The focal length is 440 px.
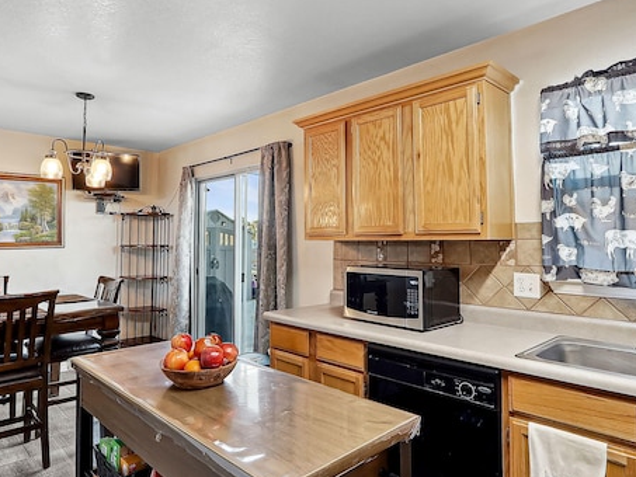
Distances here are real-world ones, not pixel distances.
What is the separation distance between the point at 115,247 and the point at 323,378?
3.69 m

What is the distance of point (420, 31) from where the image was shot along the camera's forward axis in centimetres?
247

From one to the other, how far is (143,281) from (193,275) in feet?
2.64

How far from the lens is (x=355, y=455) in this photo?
3.40ft

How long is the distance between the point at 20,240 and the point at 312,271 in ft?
10.4

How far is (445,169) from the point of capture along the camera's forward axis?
7.77 feet

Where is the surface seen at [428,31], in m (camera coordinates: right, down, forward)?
(0.61, -1.15, 2.47)

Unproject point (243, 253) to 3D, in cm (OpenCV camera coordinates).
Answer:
(-79, 16, 452)

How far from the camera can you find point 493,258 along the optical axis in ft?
8.24

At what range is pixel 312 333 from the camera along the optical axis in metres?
2.59

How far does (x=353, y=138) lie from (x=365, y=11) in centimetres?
76

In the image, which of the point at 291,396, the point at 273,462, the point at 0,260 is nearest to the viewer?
the point at 273,462

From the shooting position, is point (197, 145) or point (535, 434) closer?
point (535, 434)

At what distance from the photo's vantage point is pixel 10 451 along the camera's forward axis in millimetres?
2751

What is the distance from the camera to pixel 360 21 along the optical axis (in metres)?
2.35

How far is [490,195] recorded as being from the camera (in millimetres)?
2244

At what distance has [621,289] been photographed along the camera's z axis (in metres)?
2.11

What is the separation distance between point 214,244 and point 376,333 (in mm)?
3088

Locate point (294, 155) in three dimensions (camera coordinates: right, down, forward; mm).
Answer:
(-211, -705, 3687)

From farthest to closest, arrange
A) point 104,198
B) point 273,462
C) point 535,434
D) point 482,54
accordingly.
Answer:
1. point 104,198
2. point 482,54
3. point 535,434
4. point 273,462

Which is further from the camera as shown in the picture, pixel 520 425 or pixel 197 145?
pixel 197 145

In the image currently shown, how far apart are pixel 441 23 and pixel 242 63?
49.2 inches

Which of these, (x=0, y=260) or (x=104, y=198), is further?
(x=104, y=198)
